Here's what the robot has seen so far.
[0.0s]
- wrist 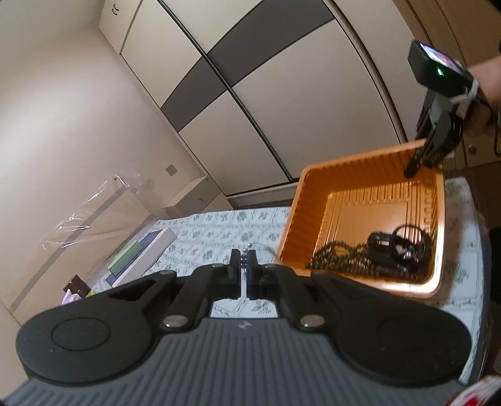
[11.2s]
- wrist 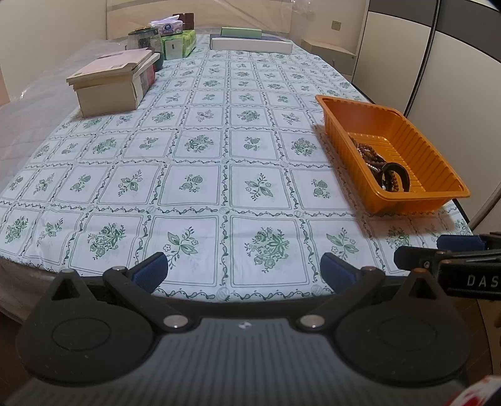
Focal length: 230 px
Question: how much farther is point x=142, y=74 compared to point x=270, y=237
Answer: 23.7 cm

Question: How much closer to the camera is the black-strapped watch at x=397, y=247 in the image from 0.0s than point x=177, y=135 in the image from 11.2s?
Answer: 12.1 cm

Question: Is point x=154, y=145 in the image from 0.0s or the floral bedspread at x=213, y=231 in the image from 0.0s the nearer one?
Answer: The floral bedspread at x=213, y=231 in the image from 0.0s

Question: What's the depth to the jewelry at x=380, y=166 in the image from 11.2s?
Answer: 30.1 cm

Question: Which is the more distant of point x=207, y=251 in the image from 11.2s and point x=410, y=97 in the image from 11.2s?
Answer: Point x=410, y=97 in the image from 11.2s

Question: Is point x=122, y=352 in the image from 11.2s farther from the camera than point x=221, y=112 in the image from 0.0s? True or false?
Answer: False

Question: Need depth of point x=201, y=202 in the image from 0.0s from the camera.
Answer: 189.6 cm

